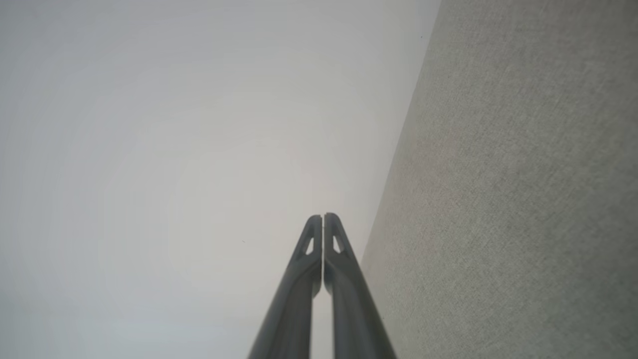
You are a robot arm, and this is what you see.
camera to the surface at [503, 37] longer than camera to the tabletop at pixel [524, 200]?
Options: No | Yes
Yes
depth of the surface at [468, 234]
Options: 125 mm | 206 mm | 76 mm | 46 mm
206 mm
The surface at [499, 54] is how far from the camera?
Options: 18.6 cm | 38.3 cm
18.6 cm
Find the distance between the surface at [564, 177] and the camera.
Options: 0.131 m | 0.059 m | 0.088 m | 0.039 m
0.131 m
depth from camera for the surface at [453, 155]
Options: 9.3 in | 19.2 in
9.3 in
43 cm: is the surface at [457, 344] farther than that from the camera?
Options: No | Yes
No
